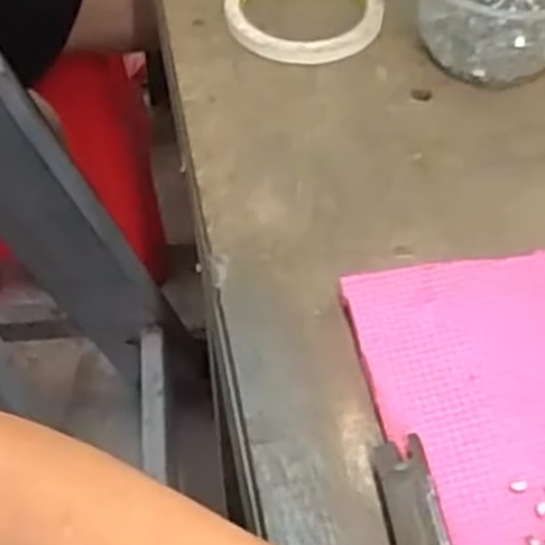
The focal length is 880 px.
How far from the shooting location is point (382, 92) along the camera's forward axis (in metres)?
0.524

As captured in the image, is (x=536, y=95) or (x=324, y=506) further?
(x=536, y=95)

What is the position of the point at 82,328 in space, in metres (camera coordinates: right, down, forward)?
(-0.234, 0.069, 1.076)

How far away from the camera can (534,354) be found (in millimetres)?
397

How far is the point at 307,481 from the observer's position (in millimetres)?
372

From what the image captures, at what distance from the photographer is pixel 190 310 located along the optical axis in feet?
4.126

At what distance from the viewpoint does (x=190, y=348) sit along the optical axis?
3.809ft

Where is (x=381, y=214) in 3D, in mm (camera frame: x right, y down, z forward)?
(57, -29, 462)

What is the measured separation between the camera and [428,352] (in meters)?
0.397

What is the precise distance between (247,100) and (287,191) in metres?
0.076

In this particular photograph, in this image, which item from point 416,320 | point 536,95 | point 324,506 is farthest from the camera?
point 536,95

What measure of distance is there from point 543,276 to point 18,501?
0.869 feet

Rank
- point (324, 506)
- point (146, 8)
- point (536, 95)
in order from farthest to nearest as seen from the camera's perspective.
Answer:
point (146, 8)
point (536, 95)
point (324, 506)

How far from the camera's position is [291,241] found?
1.474ft

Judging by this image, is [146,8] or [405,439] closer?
[405,439]

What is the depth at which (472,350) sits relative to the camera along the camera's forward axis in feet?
1.307

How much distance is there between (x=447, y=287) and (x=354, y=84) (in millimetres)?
162

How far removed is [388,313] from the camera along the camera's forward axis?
0.408m

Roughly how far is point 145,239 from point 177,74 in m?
0.864

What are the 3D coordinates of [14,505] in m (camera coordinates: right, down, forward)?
(-0.087, 0.078, 0.290)

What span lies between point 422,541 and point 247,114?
268 mm

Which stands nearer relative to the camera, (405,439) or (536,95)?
(405,439)

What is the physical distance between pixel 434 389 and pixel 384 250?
3.41 inches
